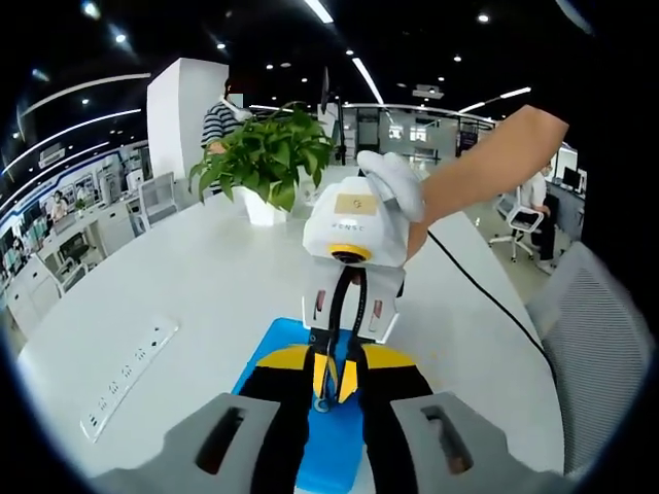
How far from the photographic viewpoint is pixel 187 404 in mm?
159

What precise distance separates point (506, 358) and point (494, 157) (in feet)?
0.842

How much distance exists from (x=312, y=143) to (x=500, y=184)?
0.444 meters

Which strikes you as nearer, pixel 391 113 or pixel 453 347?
pixel 453 347

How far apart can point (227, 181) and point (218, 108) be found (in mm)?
1057

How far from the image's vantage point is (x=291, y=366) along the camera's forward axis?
80 mm

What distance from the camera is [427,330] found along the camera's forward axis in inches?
10.49

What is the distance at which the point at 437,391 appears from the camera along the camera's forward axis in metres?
0.185

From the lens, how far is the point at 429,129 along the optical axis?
4837mm

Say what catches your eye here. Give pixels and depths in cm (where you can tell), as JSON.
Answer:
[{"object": "potted plant", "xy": [273, 153], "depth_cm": 43.2}, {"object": "blue container", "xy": [277, 344]}]

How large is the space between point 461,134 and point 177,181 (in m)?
6.379

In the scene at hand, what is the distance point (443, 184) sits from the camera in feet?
0.682

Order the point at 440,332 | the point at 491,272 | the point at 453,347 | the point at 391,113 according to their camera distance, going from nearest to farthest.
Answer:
the point at 453,347, the point at 440,332, the point at 491,272, the point at 391,113

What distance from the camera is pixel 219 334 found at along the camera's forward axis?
0.868ft

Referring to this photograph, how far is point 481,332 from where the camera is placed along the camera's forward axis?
24.6cm

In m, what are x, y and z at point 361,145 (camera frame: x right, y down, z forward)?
(0.777, -2.839, 5.574)

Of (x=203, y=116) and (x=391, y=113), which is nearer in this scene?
(x=203, y=116)

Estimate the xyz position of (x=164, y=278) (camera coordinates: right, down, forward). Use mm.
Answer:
(-384, 70, 379)
